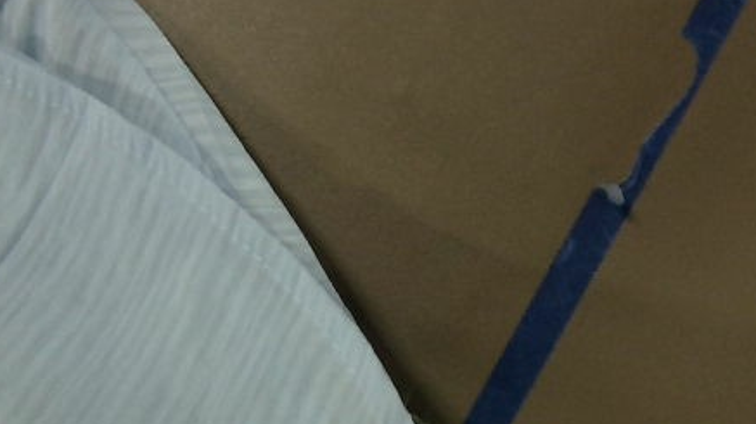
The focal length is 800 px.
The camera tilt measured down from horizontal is 80 deg.
